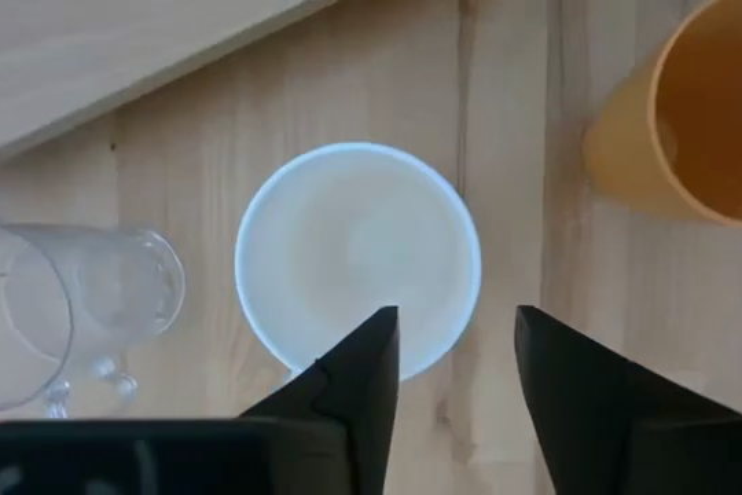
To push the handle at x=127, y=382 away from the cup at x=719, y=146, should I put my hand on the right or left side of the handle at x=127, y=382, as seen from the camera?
Right
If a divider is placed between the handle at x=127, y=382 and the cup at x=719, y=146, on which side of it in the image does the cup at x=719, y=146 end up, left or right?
Right
